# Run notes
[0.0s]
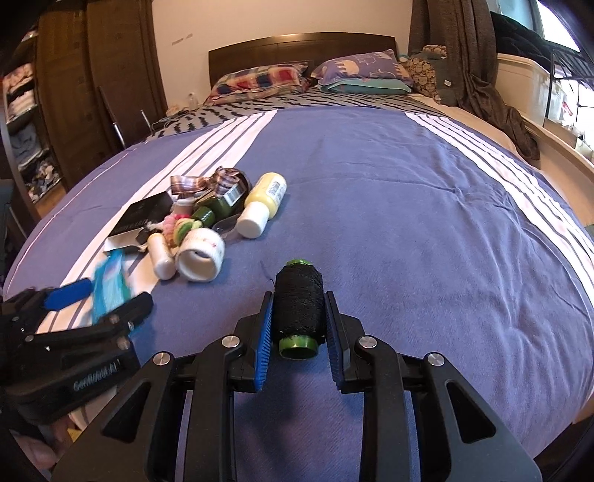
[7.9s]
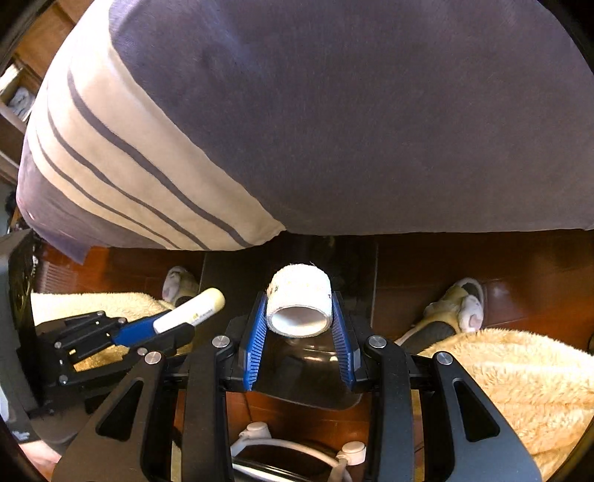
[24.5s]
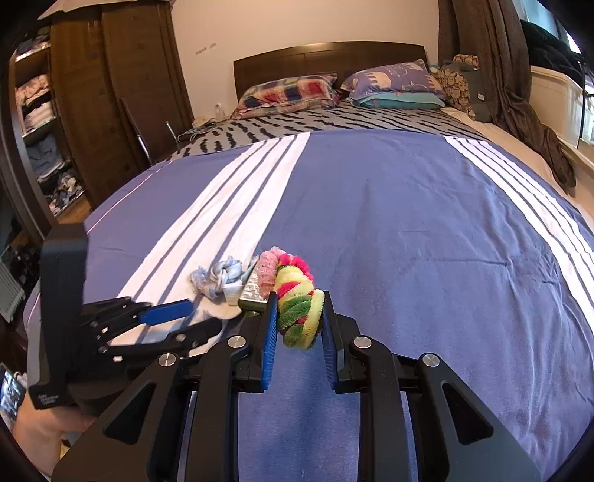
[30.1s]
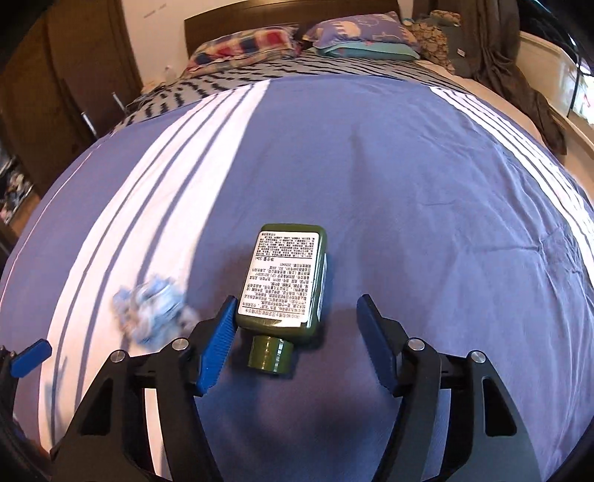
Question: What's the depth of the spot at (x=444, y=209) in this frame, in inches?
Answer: 6.4

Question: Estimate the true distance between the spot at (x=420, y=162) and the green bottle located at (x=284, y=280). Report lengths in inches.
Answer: 7.9

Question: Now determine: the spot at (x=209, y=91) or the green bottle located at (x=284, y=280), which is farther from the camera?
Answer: spot at (x=209, y=91)

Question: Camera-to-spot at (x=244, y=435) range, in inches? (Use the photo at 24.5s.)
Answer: 4.6

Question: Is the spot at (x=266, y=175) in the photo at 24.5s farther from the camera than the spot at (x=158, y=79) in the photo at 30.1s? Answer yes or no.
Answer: No.

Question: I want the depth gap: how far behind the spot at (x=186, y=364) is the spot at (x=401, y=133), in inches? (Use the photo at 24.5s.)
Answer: 21.4

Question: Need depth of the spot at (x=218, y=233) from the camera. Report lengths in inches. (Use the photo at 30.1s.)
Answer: 6.7

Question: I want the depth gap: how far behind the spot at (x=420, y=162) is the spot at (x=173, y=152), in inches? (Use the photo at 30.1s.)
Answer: 3.4

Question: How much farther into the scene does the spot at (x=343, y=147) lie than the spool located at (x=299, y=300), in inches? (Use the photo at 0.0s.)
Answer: 10.1

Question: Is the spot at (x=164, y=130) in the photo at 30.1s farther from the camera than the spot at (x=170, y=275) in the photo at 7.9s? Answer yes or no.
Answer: No.

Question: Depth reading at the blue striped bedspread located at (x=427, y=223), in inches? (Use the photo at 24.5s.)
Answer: 10.6

